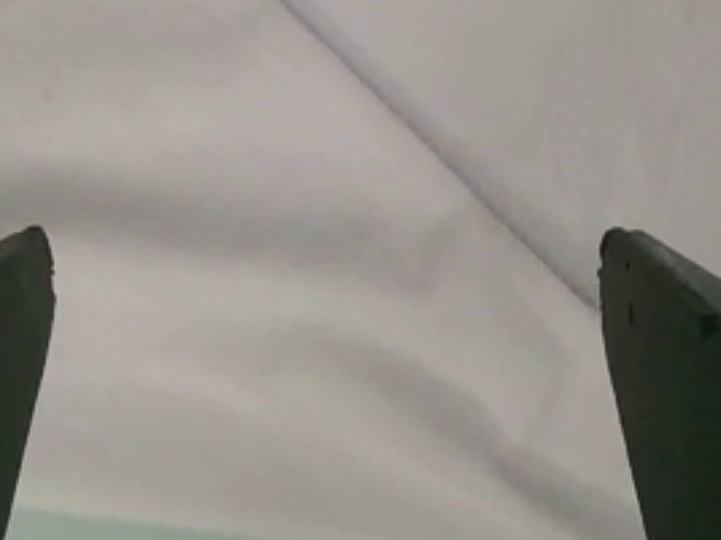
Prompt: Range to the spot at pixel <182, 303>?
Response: 24.8 centimeters

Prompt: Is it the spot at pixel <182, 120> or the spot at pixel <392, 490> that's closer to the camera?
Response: the spot at pixel <182, 120>

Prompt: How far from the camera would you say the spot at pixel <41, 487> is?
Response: 25.9 centimeters

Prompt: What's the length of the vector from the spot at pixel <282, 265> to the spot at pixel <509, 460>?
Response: 14.7 centimeters

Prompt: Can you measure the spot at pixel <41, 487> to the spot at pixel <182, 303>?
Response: 5.7 centimeters

